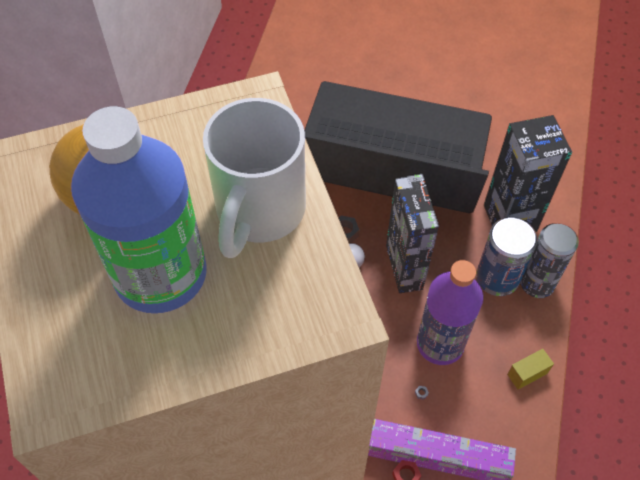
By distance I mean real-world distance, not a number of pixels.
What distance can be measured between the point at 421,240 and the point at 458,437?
0.263m

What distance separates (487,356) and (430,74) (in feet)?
1.788

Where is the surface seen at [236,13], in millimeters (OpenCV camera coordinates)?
(-284, -771, 2728)

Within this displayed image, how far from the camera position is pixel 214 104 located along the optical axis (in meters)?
0.660

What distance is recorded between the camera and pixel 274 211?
1.838 ft

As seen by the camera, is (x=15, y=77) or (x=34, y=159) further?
(x=15, y=77)

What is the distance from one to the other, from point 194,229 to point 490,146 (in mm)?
918

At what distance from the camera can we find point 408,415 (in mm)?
1105

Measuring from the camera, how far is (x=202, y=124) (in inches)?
25.55

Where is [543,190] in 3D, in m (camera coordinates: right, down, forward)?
(0.322, -0.071, 1.156)

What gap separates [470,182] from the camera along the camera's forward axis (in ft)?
3.720

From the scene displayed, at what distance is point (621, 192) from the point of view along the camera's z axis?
2.346 m

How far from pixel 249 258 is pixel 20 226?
17.4 cm

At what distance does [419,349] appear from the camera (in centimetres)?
115.1

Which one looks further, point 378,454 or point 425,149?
point 425,149

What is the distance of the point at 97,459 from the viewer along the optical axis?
0.558 metres

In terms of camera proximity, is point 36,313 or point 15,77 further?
point 15,77
